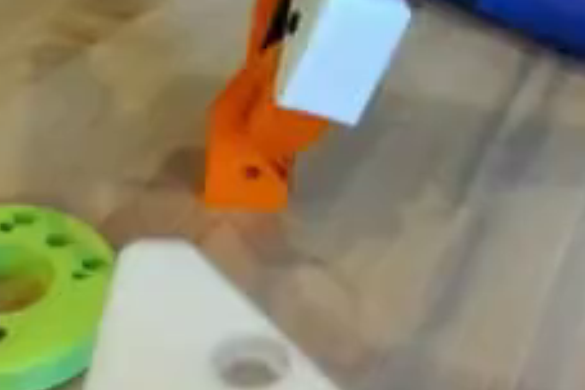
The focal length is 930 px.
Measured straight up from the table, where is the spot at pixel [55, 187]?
Its height is 0.0 inches.

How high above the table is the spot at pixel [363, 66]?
Its height is 4.3 inches.

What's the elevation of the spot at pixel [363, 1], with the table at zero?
It's 5.2 inches up.

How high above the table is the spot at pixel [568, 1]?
It's 1.5 inches up.

